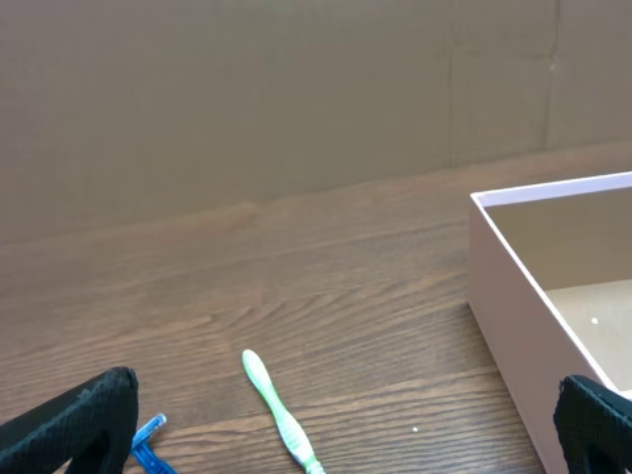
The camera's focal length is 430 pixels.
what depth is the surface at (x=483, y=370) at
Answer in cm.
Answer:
Approx. 29.3 cm.
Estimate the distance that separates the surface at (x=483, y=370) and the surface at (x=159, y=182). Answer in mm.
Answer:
Approx. 478 mm.
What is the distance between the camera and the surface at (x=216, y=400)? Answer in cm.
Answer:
Approx. 31.5 cm.
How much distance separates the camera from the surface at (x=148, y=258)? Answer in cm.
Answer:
Approx. 52.2 cm.
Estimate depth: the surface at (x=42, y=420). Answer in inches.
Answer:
Approx. 2.8 in.
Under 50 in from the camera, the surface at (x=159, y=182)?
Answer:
Yep.
